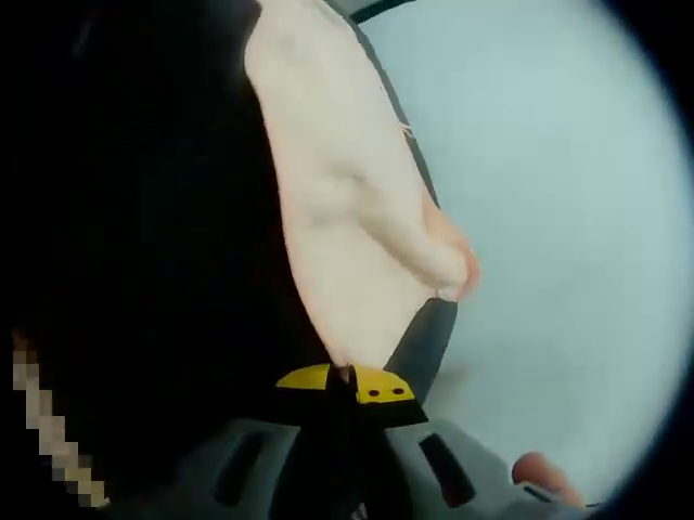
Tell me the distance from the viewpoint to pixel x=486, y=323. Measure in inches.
21.2 in.

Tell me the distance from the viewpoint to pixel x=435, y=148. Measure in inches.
22.6 in.

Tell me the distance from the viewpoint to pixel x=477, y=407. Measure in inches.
21.2 in.

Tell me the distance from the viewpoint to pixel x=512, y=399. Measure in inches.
18.6 in.

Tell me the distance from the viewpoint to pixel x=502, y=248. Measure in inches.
19.8 in.

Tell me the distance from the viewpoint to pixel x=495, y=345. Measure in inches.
20.5 in.

